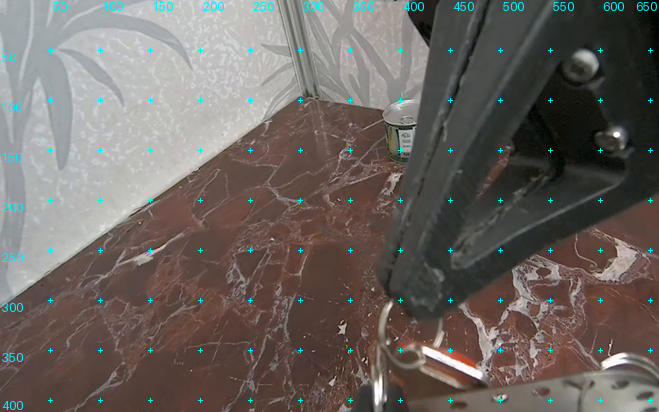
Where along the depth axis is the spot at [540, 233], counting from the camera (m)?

0.092

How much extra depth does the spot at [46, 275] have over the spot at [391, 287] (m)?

0.487

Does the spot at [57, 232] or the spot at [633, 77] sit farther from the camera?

spot at [57, 232]

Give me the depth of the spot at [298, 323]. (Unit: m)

0.408

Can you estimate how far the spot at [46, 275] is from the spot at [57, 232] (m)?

0.054

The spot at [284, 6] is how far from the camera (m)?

0.790

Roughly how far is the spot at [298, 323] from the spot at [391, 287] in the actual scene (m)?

0.335

